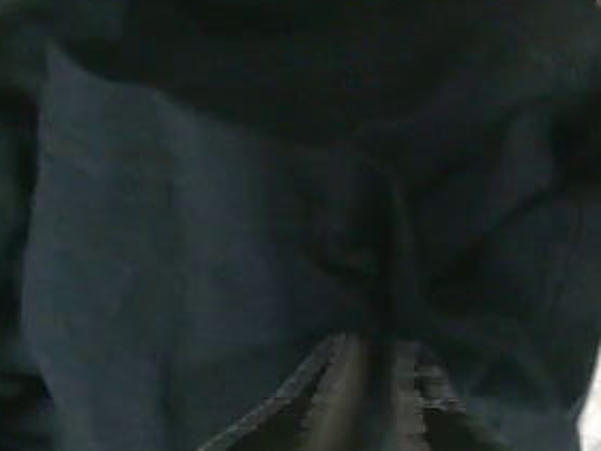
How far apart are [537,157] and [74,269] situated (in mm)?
95

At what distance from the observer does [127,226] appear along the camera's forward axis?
17.0 centimetres

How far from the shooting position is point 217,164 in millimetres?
161

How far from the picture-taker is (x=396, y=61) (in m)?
0.16

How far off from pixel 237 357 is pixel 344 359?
1.90 inches

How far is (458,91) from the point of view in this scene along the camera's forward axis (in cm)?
15.5

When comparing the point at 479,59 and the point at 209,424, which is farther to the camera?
the point at 209,424

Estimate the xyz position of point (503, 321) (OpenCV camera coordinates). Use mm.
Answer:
(41, 19, 166)

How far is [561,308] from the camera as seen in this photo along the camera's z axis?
0.546 feet

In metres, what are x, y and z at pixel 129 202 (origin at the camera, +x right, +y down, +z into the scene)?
(-0.033, -0.004, 0.169)

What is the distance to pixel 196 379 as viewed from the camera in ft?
0.57

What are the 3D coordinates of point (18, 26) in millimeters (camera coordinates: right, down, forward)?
(-53, -37, 168)

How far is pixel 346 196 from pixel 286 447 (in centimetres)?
7.7

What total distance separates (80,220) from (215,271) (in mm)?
29

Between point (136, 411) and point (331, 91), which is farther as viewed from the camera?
point (136, 411)

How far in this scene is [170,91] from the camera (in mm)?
160

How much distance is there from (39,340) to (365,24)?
93mm

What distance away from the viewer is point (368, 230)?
6.41 inches

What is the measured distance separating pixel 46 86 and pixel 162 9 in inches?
1.06

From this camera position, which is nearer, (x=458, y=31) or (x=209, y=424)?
(x=458, y=31)

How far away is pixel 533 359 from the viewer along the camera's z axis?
0.551ft
